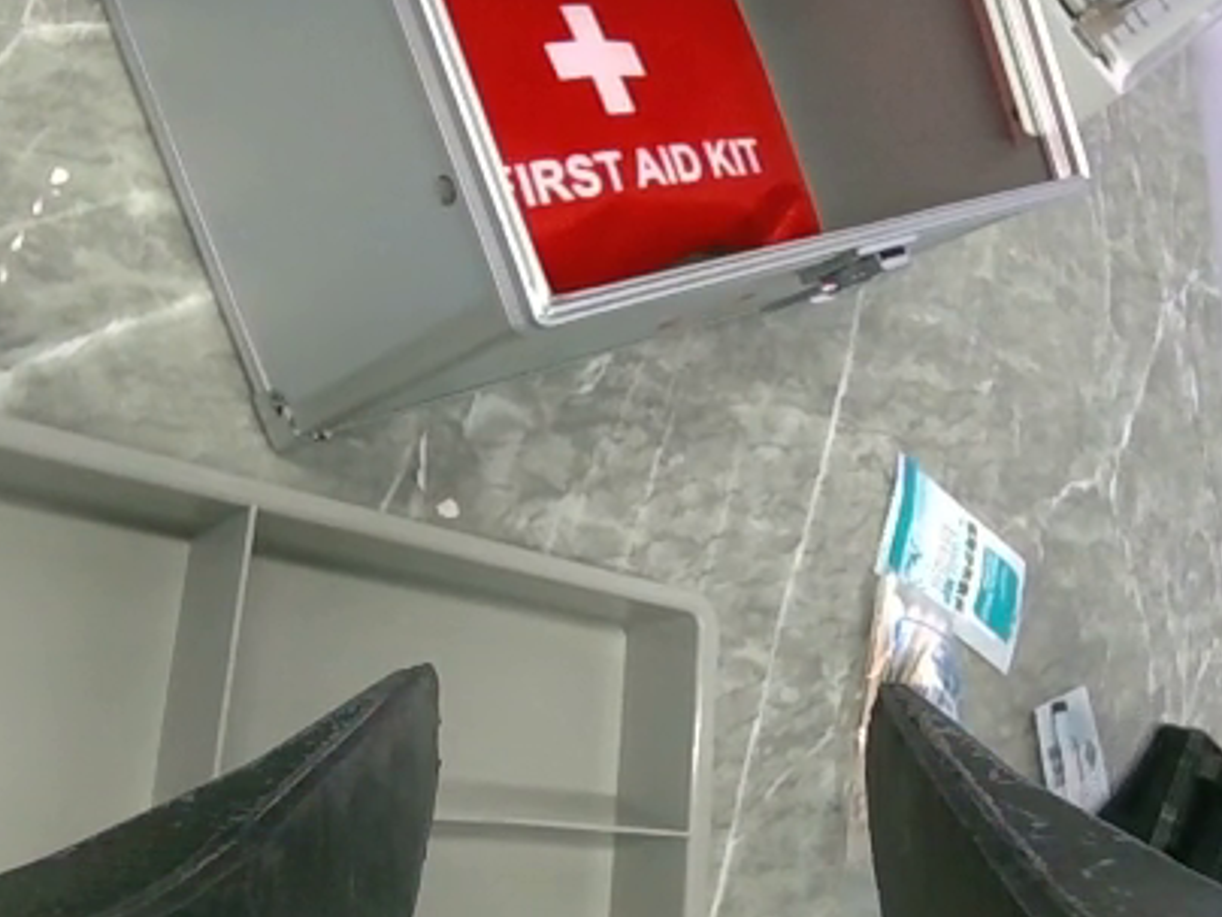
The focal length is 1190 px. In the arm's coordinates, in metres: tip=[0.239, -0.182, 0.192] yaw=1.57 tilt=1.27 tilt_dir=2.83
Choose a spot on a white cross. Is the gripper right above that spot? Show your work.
White cross: at (591, 55)
Spot straight below the gripper: (119, 771)
Error right in the image ~ 0.092 m
Error up in the image ~ 0.220 m
Image right, in the arm's axes = (cos(yaw), sin(yaw)) = (cos(1.57), sin(1.57)) = (0.001, 1.000)
Image up, in the arm's axes = (-sin(yaw), cos(yaw)) = (-1.000, 0.001)
Move = error right * image right + error up * image up = 0.092 * (0.001, 1.000) + 0.220 * (-1.000, 0.001) = (-0.220, 0.092) m
New position = tip + move = (0.239, -0.182) + (-0.220, 0.092) = (0.019, -0.090) m
Length of the move = sqrt((-0.220)**2 + 0.092**2) = 0.238 m
Lined up (within 0.02 m)? 0.238 >= 0.02, so no
